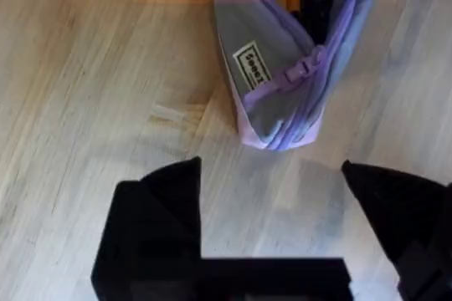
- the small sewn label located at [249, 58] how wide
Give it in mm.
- Just about 19mm.
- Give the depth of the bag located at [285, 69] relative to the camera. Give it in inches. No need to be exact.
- It's about 9in away.
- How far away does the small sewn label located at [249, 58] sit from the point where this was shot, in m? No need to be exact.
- It's about 0.24m away.
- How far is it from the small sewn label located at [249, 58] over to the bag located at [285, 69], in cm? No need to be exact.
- Approximately 3cm.
